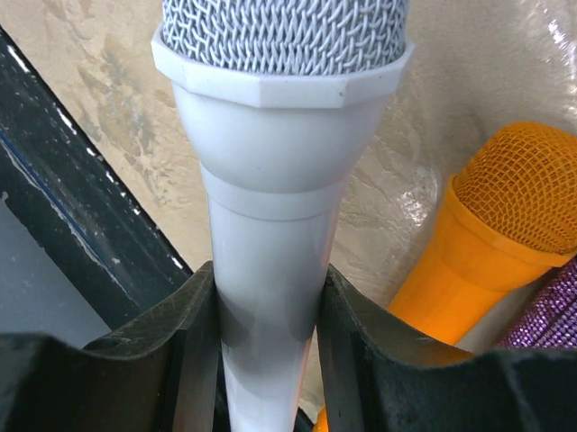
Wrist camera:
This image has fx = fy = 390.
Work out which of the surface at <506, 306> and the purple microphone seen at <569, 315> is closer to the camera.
purple microphone seen at <569, 315>
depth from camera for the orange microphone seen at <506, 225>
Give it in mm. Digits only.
132
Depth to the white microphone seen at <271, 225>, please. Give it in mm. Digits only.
88
